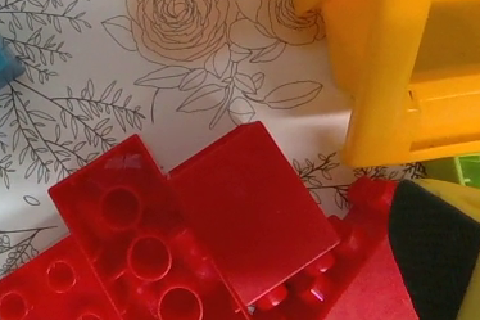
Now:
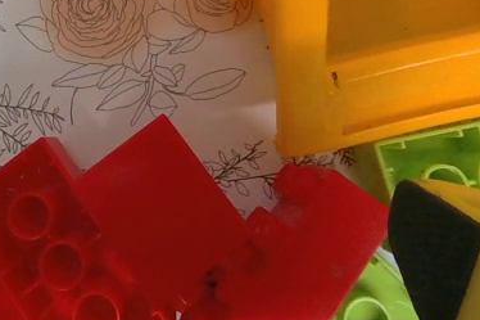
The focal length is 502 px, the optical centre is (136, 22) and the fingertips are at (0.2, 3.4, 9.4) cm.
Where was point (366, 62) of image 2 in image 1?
[441, 84]
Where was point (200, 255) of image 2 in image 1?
[290, 258]
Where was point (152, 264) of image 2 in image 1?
[242, 263]
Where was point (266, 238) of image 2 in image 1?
[347, 246]
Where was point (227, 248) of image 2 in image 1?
[316, 254]
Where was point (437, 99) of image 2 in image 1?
out of view
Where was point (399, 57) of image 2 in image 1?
[474, 82]
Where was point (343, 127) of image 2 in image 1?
[411, 144]
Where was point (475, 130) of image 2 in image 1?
out of view
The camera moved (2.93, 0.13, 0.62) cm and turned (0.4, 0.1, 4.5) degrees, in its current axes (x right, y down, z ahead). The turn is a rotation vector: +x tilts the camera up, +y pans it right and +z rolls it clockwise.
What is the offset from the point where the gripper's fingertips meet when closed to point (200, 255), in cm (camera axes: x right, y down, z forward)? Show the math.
Match in image 1: (290, 258)
Lens distortion: small
Without the rotation = (290, 258) rotated by (-0.4, -0.1, -4.5) degrees = (308, 249)
Disparity in x = 308 - 200 = 108 px
Pixels from centre = 308 - 136 = 172 px
Depth = (focal length × move right - pixels from centre × move ahead) / disparity = (502 × 2.93 - 172 × 0.62) / 108 = (1470.86 - 106.64) / 108 = 1364.22 / 108 = 12.6 cm
Right of the camera = (x - centre x) × depth / focal length = (200 - 136) × 12.6 / 502 = 1.6 cm
Down from the camera = (y - centre y) × depth / focal length = (255 - 22) × 12.6 / 502 = 5.8 cm
From the fingertips = (right, down, depth) - fingertips = (1.6, 5.8, 12.6) - (0.2, 3.4, 9.4) = (1.4, 2.4, 3.2) cm
Is that point where the fingertips would close? no
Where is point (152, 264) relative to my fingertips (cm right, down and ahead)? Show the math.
Match in image 1: (242, 263)
Lens distortion: small
Without the rotation = (242, 263) rotated by (-0.4, -0.1, -4.5) degrees = (260, 258)
Disparity in x = 260 - 152 = 108 px
Pixels from centre = 260 - 136 = 124 px
Depth = (focal length × move right - pixels from centre × move ahead) / disparity = (502 × 2.93 - 124 × 0.62) / 108 = (1470.86 - 76.88) / 108 = 1393.98 / 108 = 12.9 cm
Right of the camera = (x - centre x) × depth / focal length = (152 - 136) × 12.9 / 502 = 0.4 cm
Down from the camera = (y - centre y) × depth / focal length = (264 - 22) × 12.9 / 502 = 6.2 cm
From the fingertips = (right, down, depth) - fingertips = (0.4, 6.2, 12.9) - (0.2, 3.4, 9.4) = (0.2, 2.8, 3.5) cm
Is that point where the fingertips would close? no
